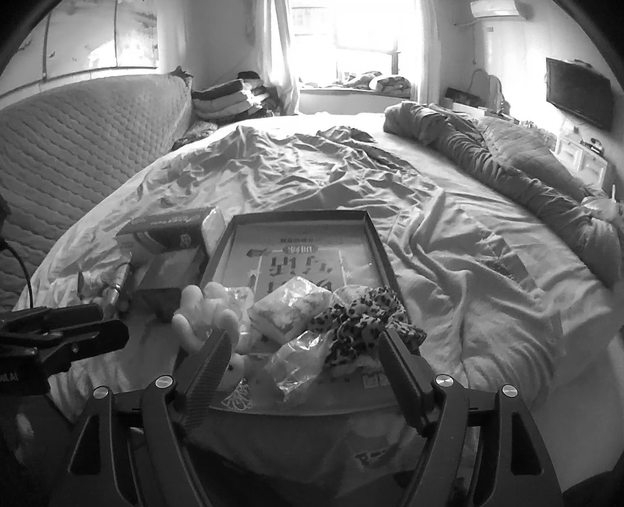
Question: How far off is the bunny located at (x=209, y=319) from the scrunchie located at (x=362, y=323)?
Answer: about 13.1 centimeters

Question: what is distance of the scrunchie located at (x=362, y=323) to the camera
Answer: about 18.6 centimeters

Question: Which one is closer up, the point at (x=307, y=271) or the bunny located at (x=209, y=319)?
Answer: the bunny located at (x=209, y=319)

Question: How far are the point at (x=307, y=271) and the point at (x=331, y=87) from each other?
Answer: about 318.3 centimeters

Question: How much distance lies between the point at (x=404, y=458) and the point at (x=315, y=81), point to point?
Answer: about 380.6 centimeters

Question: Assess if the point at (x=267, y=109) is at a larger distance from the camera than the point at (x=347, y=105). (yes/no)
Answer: no

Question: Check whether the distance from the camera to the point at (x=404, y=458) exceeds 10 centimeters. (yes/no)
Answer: yes

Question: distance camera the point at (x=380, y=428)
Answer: about 17.8 centimeters

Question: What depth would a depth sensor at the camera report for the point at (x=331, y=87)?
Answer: about 262.1 centimeters

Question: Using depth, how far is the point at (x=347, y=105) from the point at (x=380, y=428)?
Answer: about 315.4 centimeters

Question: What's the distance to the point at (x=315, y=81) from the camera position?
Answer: about 286.4 centimeters

